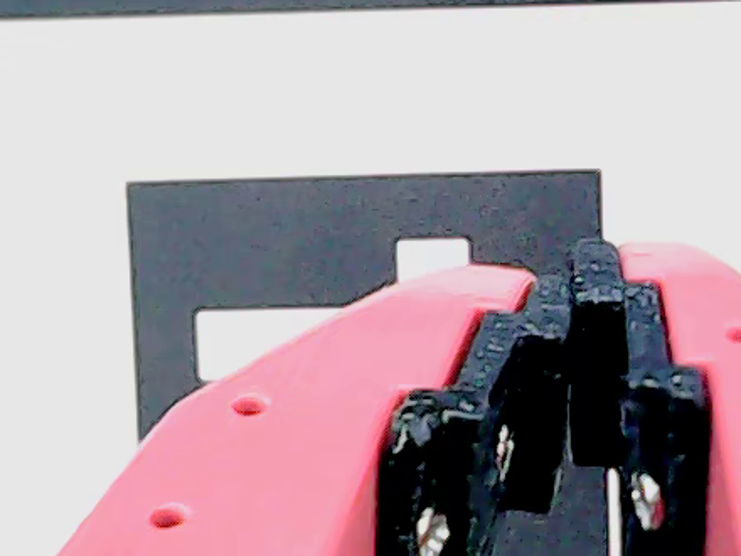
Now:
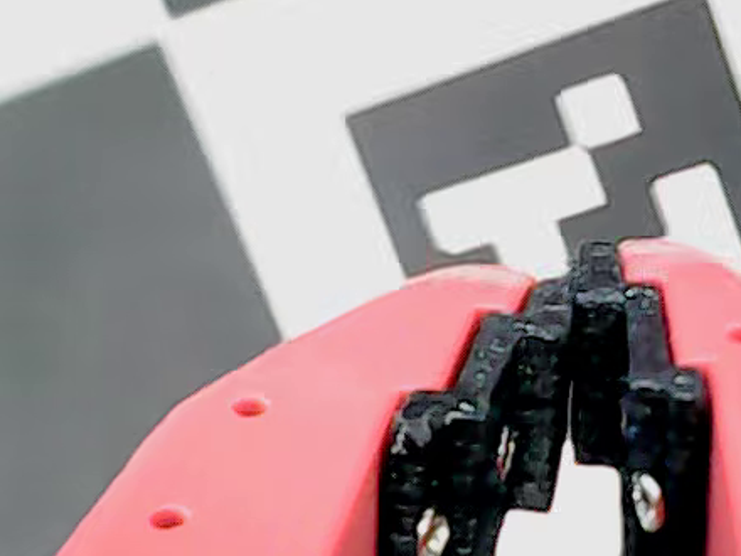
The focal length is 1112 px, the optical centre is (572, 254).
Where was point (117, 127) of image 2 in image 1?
out of view
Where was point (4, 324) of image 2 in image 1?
out of view
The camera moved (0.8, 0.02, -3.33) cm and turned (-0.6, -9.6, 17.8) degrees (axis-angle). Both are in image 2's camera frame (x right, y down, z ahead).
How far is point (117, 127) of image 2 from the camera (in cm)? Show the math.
In image 1: out of view, so can't triangulate
Depth ≈ 27.0 cm
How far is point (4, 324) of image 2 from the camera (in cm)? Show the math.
In image 1: out of view, so can't triangulate
Depth ≈ 28.0 cm
